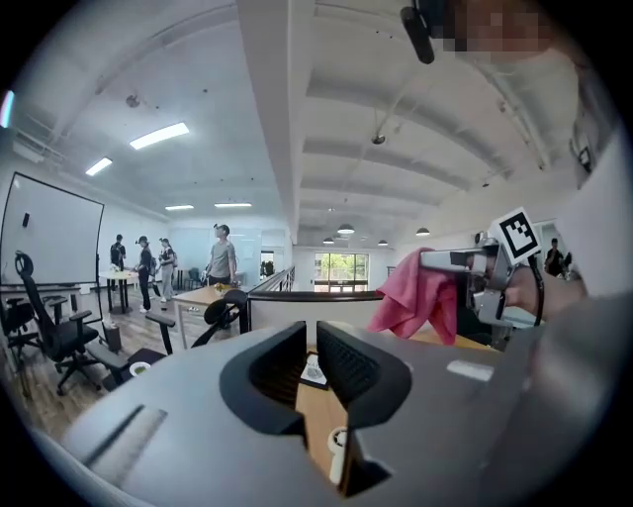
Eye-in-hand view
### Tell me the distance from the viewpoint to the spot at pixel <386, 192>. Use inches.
190.8 inches

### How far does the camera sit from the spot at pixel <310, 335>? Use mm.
740 millimetres

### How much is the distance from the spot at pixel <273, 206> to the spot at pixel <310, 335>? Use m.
5.659 metres

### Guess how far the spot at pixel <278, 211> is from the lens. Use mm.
5921 millimetres

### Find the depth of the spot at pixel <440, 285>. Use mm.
183 millimetres

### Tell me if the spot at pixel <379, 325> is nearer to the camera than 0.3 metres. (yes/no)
yes

